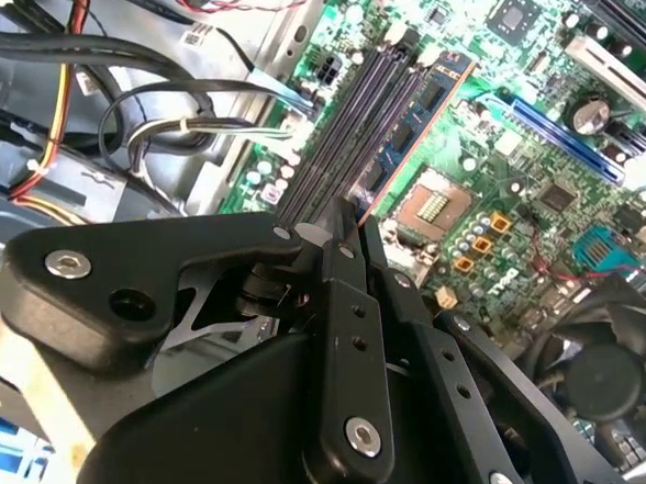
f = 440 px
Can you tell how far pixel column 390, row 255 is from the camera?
About 29.6 centimeters from the camera.
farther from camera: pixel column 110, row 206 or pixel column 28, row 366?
Pixel column 110, row 206 is farther.
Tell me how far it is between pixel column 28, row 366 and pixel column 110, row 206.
About 18.6 centimeters apart.
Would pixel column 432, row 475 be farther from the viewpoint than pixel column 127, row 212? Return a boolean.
false
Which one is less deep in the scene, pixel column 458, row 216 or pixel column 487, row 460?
Pixel column 487, row 460 is closer.
